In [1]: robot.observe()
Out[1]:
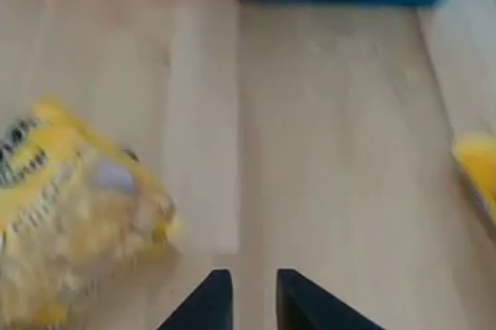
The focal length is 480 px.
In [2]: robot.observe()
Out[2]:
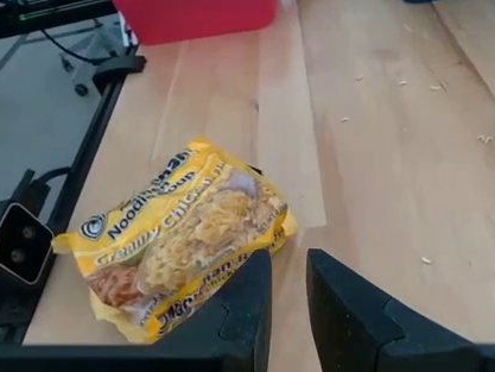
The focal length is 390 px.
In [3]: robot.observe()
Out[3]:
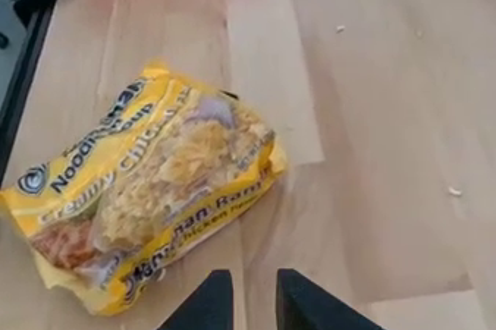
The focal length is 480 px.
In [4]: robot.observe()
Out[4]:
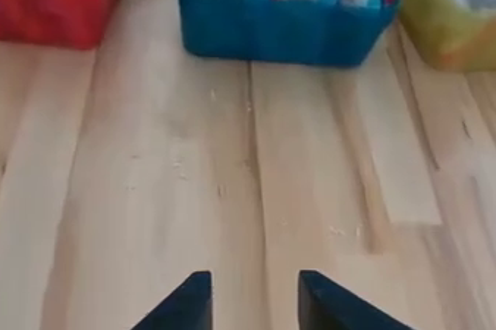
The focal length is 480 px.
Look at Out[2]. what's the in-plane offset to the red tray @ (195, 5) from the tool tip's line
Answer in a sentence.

The sideways and vertical offset from the gripper's axis to the red tray @ (195, 5) is 7.8 cm left and 10.6 cm up.

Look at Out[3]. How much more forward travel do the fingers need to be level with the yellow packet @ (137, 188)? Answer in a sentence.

The forward offset of the yellow packet @ (137, 188) from the gripper's fingertips along the tool axis is 10.5 cm.

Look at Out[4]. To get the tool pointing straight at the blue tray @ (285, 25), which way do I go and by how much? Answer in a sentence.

The lateral and vertical move bringing the gripper in line with the blue tray @ (285, 25) is 4.8 cm right and 5.9 cm up.

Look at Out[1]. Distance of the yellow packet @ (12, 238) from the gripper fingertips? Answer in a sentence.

The distance from the fingertips to the yellow packet @ (12, 238) is 14.5 cm.

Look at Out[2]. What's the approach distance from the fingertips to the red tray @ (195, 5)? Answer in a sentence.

Ignoring sideways offset, the red tray @ (195, 5) is ahead of the fingertips along the gripper's pointing direction by 37.2 cm.

